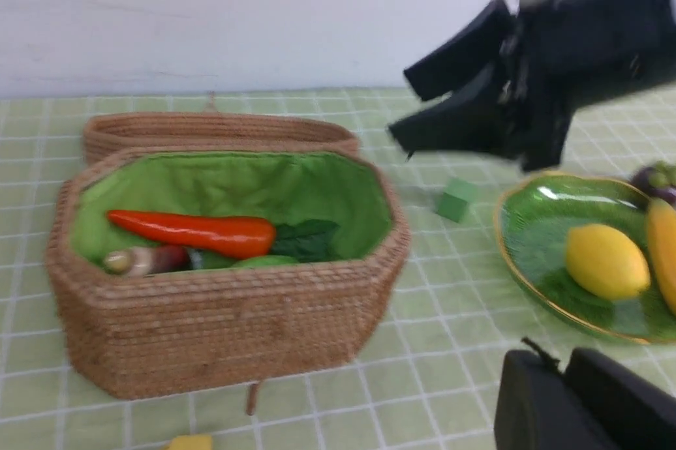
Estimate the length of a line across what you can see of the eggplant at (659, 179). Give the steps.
Real size ≈ 4.3 cm
Endpoints: (653, 196), (666, 162)
Size in pixels = sqrt((666 - 653)^2 + (196 - 162)^2) = 36 px
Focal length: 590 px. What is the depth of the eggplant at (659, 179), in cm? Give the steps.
Depth = focal length * real size / size in pixels = 590 * 4.3 / 36 = 70.5 cm
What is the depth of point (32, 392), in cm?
46.2
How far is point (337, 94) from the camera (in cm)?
83.0
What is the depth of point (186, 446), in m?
0.411
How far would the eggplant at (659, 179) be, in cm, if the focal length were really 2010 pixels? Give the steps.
Depth = focal length * real size / size in pixels = 2010 * 4.3 / 36 = 240.1 cm
